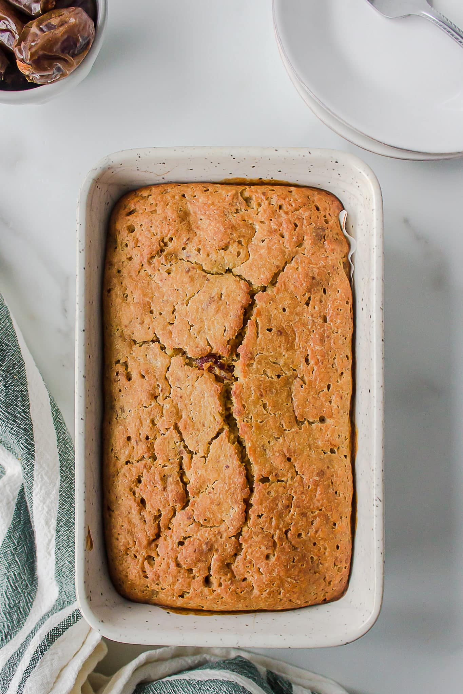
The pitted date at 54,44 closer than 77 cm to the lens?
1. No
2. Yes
2
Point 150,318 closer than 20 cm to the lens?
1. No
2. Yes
1
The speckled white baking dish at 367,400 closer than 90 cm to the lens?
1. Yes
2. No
1
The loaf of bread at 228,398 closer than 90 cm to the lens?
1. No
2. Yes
2
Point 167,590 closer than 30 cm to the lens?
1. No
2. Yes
1
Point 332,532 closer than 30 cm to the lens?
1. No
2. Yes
1
